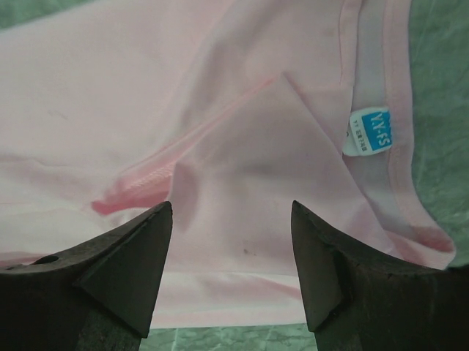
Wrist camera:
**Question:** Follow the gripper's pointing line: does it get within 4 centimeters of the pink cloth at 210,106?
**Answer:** yes

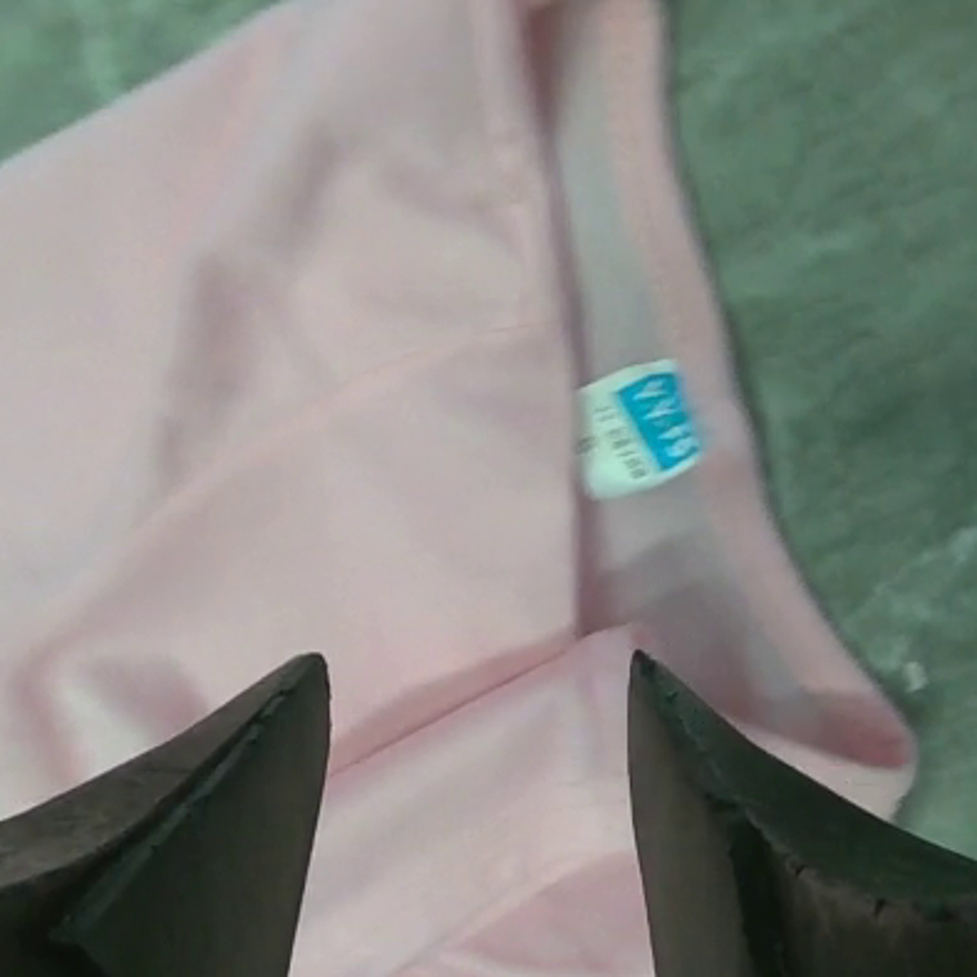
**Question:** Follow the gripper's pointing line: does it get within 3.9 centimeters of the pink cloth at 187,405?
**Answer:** no

